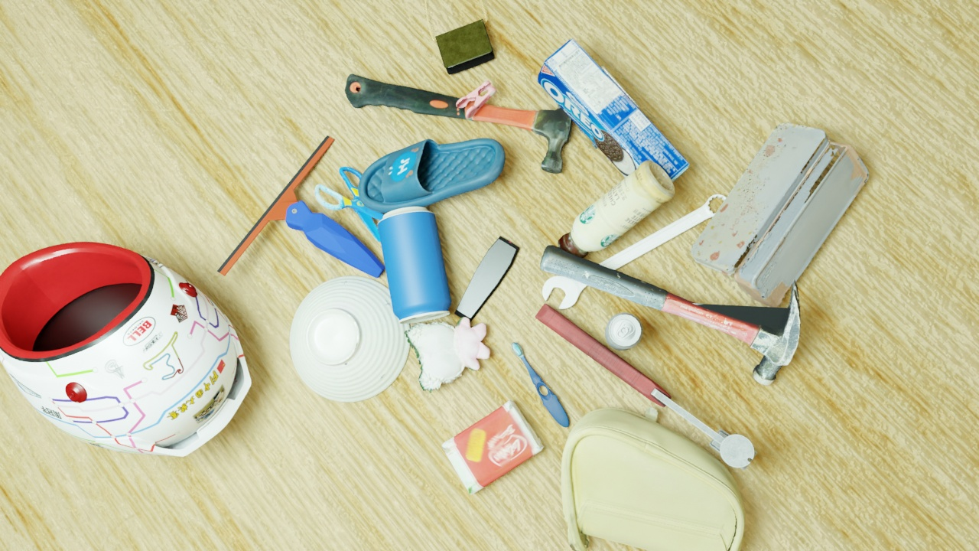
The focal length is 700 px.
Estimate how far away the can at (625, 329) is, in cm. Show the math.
Edges: (605, 330), (642, 330)
Real span ≈ 4.6 cm
Apparent span = 642 - 605 = 37 px
Depth = focal length · real span / apparent span = 700 · 4.6 / 37 = 87.0 cm
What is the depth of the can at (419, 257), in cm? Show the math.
Edges: (404, 207), (425, 320)
Real span ≈ 15.5 cm
Apparent span = √((425 - 404)² + (320 - 207)²) = 115 px
Depth = focal length · real span / apparent span = 700 · 15.5 / 115 = 94.3 cm
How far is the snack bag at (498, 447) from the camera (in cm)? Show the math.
Edges: (455, 471), (528, 423)
Real span ≈ 11.5 cm
Apparent span = √((528 - 455)² + (471 - 423)²) = 87 px
Depth = focal length · real span / apparent span = 700 · 11.5 / 87 = 92.5 cm
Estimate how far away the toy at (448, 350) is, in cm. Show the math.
Edges: (411, 346), (486, 326)
Real span ≈ 10.4 cm
Apparent span = √((486 - 411)² + (346 - 326)²) = 78 px
Depth = focal length · real span / apparent span = 700 · 10.4 / 78 = 93.3 cm
